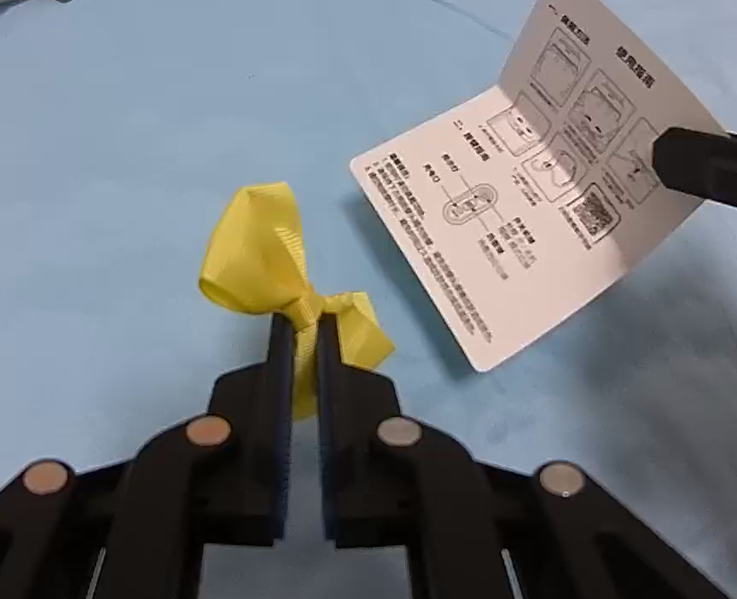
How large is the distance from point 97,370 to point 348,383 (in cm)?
12.1

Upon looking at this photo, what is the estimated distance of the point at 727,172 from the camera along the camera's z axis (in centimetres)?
11.4

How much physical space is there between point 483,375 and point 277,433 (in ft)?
0.396

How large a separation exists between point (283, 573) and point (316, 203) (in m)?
0.140

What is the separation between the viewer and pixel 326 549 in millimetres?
160

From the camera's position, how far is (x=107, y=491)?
2.73 inches

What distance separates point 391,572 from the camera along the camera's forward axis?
160mm

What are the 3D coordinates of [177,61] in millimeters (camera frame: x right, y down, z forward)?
(-93, -115, 226)

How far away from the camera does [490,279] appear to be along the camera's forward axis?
17.0 centimetres

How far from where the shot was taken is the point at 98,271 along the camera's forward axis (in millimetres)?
184

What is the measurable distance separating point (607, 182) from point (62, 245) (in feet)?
0.680

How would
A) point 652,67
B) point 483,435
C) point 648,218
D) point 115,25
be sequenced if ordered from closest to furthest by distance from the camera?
point 652,67 < point 648,218 < point 483,435 < point 115,25

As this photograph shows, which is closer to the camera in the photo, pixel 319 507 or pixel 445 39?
pixel 319 507

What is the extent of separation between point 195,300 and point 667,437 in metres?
0.195

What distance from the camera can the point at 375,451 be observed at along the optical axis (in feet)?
0.255

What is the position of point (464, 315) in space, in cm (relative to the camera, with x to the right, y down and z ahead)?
(3.1, 0.6, 16.8)

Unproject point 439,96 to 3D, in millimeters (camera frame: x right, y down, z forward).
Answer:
(36, -95, 235)

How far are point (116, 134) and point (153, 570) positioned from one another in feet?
0.684

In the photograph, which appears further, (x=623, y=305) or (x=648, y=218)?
(x=623, y=305)

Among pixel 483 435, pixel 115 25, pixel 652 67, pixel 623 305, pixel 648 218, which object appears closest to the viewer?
pixel 652 67

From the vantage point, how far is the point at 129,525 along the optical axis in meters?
0.057

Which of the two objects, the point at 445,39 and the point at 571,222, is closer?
the point at 571,222

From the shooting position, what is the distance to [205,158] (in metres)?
0.208
